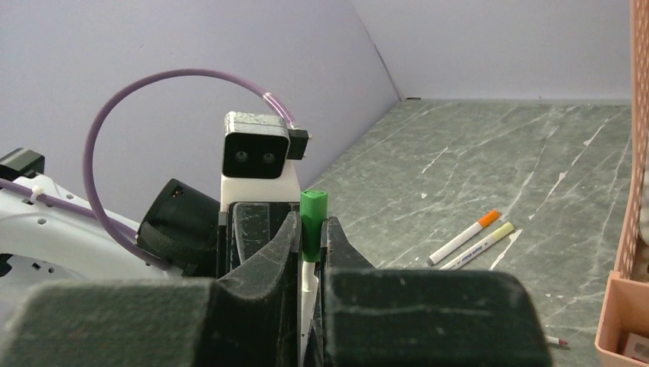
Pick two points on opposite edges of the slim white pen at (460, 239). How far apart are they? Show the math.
Actual size ≈ 12.3 cm
Edge pixels: (428, 263), (497, 212)
Size in the image = sqrt((497 - 428)^2 + (263 - 212)^2) = 86 px
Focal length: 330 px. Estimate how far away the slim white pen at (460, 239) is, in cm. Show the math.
Distance = focal length * actual size / size in the image = 330 * 12.3 / 86 = 47.2 cm
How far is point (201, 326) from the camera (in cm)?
3.1
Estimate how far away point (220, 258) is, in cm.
22.0
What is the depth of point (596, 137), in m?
0.487
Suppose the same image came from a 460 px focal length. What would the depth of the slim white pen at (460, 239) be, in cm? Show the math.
Distance = focal length * actual size / size in the image = 460 * 12.3 / 86 = 65.8 cm
